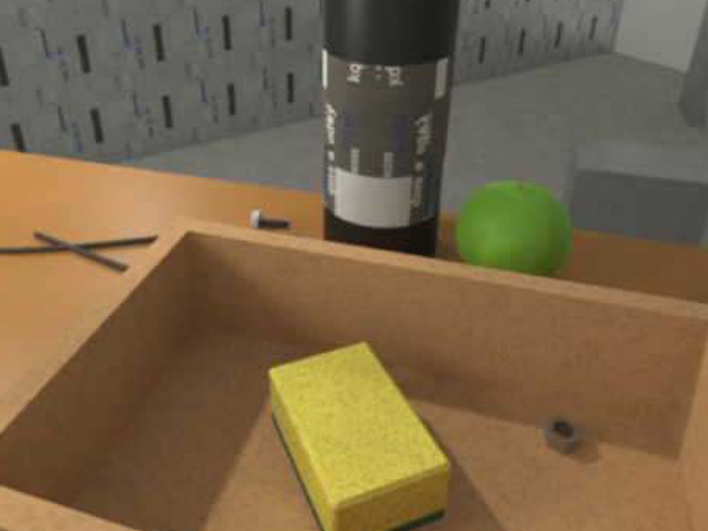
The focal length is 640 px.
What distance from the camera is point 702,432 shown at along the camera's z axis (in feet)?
1.028

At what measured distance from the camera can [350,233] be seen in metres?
0.456

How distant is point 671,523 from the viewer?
1.026 feet

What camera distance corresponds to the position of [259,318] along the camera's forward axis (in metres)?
0.393

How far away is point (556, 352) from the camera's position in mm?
350

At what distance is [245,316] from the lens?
396 millimetres

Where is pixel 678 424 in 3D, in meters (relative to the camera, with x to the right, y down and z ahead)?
(0.164, 0.079, 0.348)

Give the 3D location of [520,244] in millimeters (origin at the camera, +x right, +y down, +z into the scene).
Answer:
(105, -15, 414)

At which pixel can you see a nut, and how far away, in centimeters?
[565,429], 35.0 centimeters

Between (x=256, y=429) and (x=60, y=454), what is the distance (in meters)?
0.098

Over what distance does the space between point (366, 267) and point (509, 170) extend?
7.868 feet

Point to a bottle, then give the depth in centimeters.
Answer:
[391,25], 36.6 centimeters

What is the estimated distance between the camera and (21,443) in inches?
10.24

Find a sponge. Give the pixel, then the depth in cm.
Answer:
(357, 448), 29.3 cm

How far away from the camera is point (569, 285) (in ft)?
1.105
